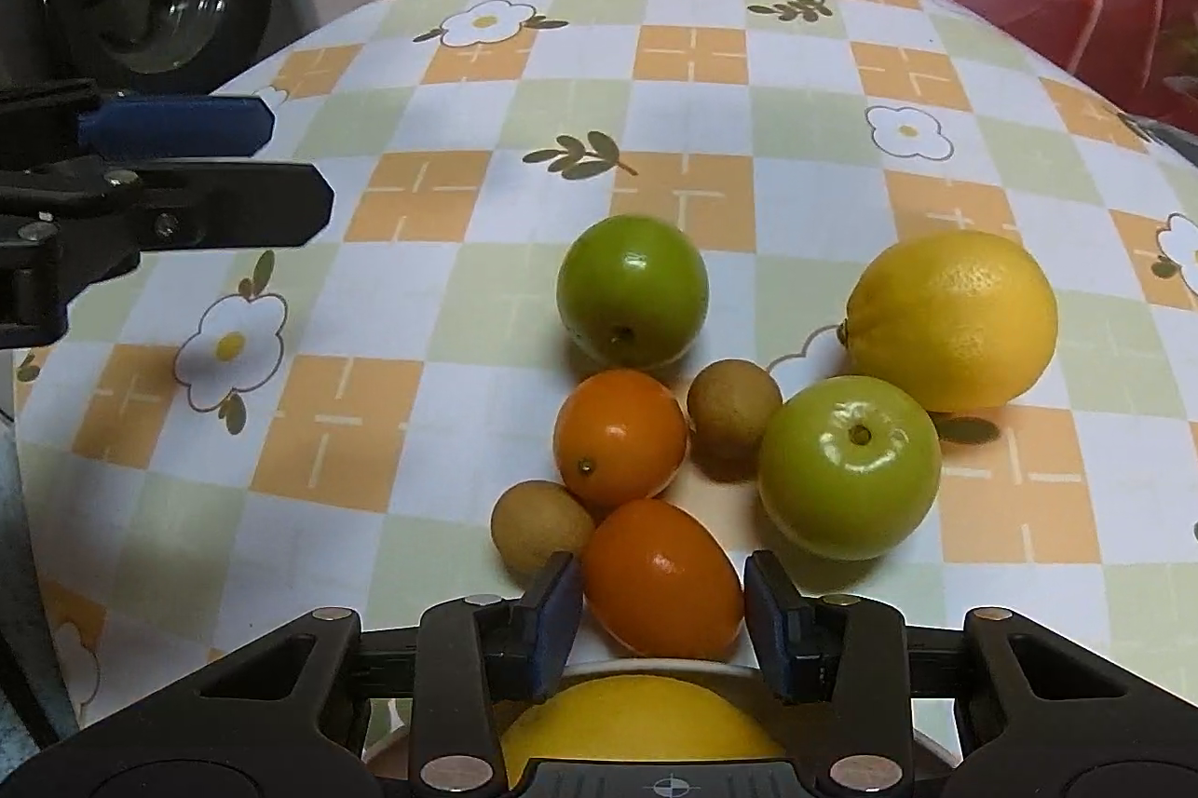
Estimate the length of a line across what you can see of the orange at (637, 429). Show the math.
Real size ~ 3.5 cm
Edges: (554, 457), (683, 415)
Size in pixels = sqrt((683 - 554)**2 + (457 - 415)**2) = 136 px
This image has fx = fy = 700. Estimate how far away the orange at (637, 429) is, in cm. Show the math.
Distance from the camera = focal length * real size / size in pixels = 700 * 3.5 / 136 = 18.0 cm
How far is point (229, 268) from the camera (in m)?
0.256
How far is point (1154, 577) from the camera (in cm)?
17.6
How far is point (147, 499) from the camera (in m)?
0.202
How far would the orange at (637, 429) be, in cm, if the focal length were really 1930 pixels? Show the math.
Distance from the camera = focal length * real size / size in pixels = 1930 * 3.5 / 136 = 49.7 cm
